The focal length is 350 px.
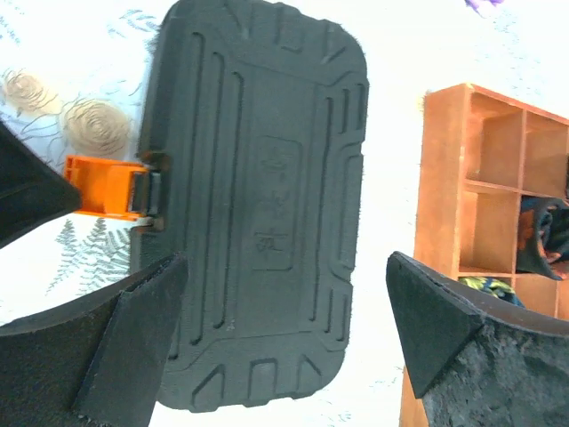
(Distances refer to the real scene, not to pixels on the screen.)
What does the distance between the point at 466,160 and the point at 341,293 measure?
240 mm

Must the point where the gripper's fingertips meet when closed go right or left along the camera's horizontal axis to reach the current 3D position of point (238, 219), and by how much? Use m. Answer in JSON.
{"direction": "left", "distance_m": 0.027}

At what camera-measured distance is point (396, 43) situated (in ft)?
1.091

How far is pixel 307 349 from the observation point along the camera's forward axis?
8.67 inches

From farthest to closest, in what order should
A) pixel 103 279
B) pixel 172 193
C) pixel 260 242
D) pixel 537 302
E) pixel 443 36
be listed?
pixel 537 302 → pixel 443 36 → pixel 103 279 → pixel 260 242 → pixel 172 193

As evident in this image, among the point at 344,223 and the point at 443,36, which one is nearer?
the point at 344,223

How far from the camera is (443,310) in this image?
0.308 feet

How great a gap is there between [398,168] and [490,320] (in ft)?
0.913

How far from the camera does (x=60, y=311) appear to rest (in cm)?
8.4

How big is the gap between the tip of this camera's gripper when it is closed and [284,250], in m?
0.063

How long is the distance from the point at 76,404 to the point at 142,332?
31mm

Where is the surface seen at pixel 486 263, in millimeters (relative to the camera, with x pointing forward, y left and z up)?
(366, -211, -49)

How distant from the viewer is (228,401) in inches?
7.83

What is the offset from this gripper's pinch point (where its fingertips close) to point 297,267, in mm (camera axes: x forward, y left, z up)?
(67, -7, -12)

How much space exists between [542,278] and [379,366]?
0.225 meters

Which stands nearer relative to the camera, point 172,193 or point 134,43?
point 172,193

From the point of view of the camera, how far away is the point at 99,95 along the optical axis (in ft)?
0.738

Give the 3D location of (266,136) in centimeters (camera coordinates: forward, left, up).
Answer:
(20.6, 1.3, 4.8)

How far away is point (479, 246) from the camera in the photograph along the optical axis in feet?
1.230

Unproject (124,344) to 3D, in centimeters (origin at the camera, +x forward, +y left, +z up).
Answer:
(9.2, 4.4, -3.4)

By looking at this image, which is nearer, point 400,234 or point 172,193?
point 172,193

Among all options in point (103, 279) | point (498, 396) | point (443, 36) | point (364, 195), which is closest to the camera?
point (498, 396)

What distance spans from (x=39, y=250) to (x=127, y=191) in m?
0.068

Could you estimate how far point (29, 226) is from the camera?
0.581ft

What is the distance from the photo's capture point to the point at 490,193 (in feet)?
1.200

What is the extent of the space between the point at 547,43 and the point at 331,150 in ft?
1.357

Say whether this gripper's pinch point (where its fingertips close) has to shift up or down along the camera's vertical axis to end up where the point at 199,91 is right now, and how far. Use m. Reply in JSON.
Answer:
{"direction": "up", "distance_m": 0.087}
